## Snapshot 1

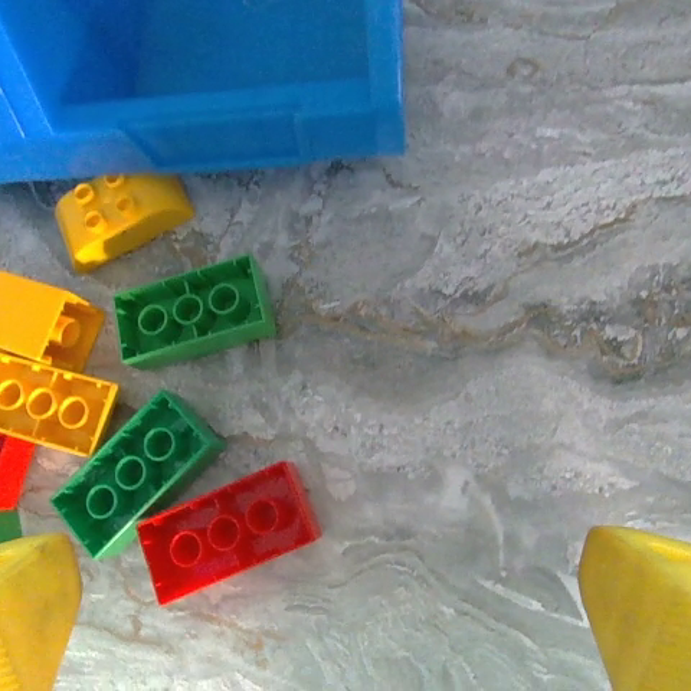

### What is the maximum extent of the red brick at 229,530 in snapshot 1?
0.066 metres

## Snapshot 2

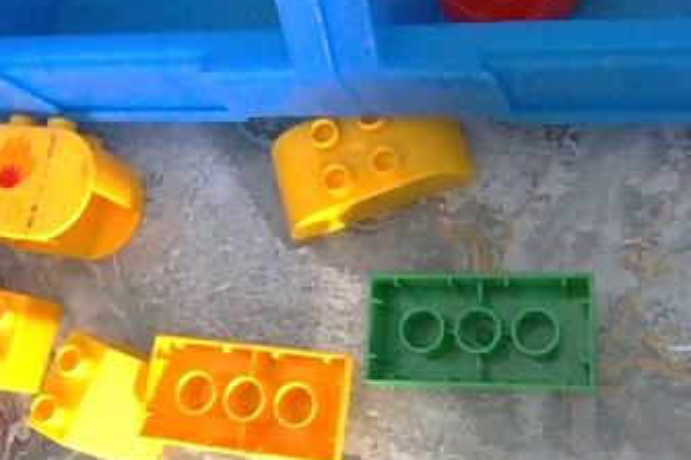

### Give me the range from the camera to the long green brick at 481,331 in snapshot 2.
0.229 metres

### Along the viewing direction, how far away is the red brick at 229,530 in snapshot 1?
0.215 metres

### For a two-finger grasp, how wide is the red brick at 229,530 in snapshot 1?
0.031 metres

